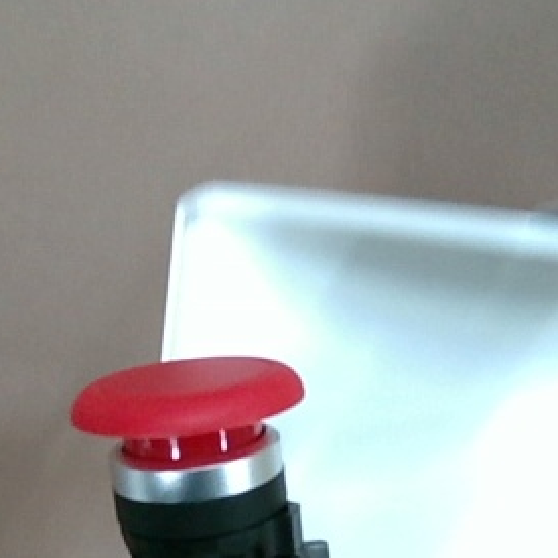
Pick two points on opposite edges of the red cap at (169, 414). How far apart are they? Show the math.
Actual size ≈ 4.0 cm
Edges: (74, 423), (296, 403)
Size in the image = sqrt((296 - 74)^2 + (423 - 403)^2) = 223 px
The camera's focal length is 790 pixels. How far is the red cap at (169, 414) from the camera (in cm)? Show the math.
Distance = focal length * actual size / size in the image = 790 * 4.0 / 223 = 14.2 cm
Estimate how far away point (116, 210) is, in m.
0.361
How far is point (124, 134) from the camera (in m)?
0.353
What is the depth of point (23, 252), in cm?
36.4
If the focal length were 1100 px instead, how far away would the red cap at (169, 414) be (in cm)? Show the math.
Distance = focal length * actual size / size in the image = 1100 * 4.0 / 223 = 19.7 cm
